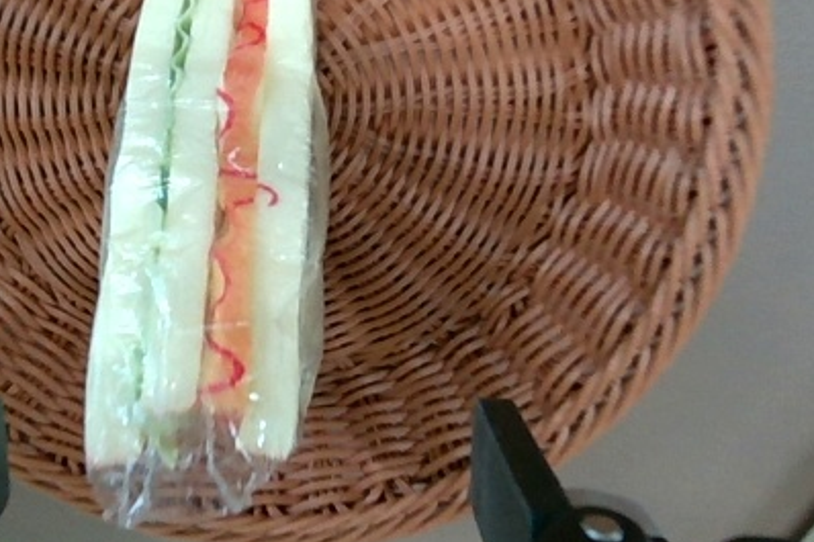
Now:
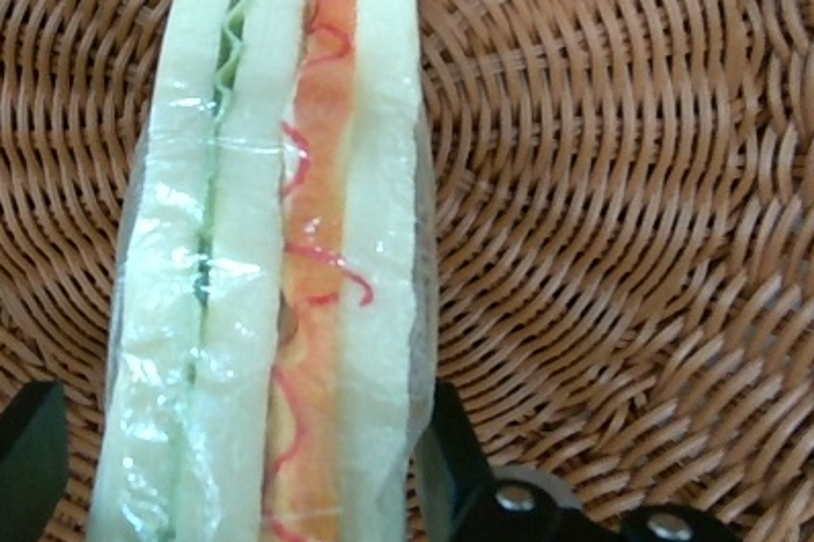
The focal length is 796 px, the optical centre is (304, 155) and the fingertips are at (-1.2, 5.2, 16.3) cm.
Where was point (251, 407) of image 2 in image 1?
[194, 265]
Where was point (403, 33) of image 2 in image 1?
[300, 24]
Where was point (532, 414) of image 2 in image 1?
[439, 324]
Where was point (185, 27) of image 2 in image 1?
[149, 28]
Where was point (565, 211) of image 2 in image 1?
[446, 159]
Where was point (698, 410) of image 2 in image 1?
[556, 306]
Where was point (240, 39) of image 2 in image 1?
[188, 35]
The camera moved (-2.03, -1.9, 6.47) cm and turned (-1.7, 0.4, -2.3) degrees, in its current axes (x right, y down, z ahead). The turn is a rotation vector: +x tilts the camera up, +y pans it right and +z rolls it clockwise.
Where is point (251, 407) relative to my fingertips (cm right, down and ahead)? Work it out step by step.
In image 1: (194, 265)
Lens distortion: small
Corrected for the turn = (194, 265) rotated by (1.7, -0.4, 2.3) degrees = (185, 237)
Shift in y = 237 - 407 = -170 px
Pixels from centre = 237 - 155 = 82 px
Depth = (focal length · move down - pixels from centre · move ahead) / shift = (796 · (-1.9) - 82 · 6.47) / (-170) = (-1512.4 - 530.54) / (-170) = -2042.94 / (-170) = 12.0 cm
Right of the camera = (x - centre x) · depth / focal length = (251 - 304) · 12.0 / 796 = -0.8 cm
Down from the camera = (y - centre y) · depth / focal length = (407 - 155) · 12.0 / 796 = 3.8 cm
From the fingertips = (right, down, depth) - fingertips = (-0.8, 3.8, 12.0) - (-1.2, 5.2, 16.3) = (0.4, -1.4, -4.3) cm
If I closed now, would that point be between the fingertips? no
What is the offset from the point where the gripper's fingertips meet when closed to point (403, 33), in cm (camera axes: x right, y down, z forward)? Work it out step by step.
In image 1: (300, 24)
Lens distortion: small
Corrected for the turn = (300, 24) rotated by (1.7, -0.4, 2.3) degrees = (300, -1)
Shift in x = 300 - 403 = -103 px
Pixels from centre = 300 - 304 = -4 px
Depth = (focal length · move right - pixels from centre · move ahead) / shift = (796 · (-2.03) - (-4) · 6.47) / (-103) = (-1615.88 - (-25.88)) / (-103) = -1590 / (-103) = 15.4 cm
Right of the camera = (x - centre x) · depth / focal length = (403 - 304) · 15.4 / 796 = 1.9 cm
Down from the camera = (y - centre y) · depth / focal length = (33 - 155) · 15.4 / 796 = -2.4 cm
From the fingertips = (right, down, depth) - fingertips = (1.9, -2.4, 15.4) - (-1.2, 5.2, 16.3) = (3.1, -7.6, -0.9) cm
If I closed now, would that point be between the fingertips? no
